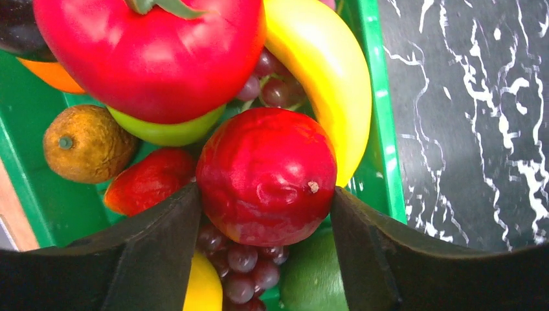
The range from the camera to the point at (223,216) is 12.5cm.
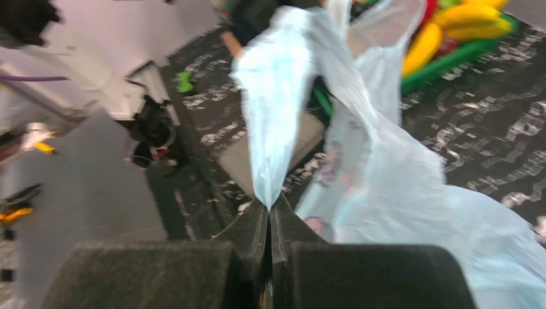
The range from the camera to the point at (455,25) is 47.8cm.
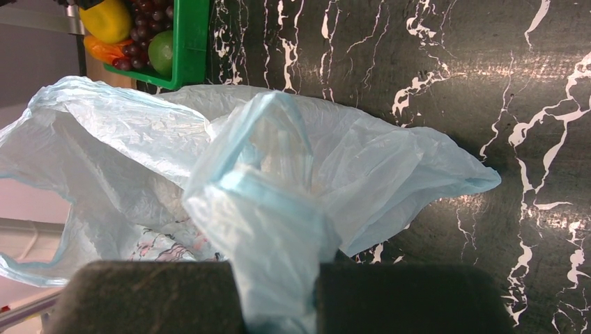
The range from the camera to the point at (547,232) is 25.5cm.
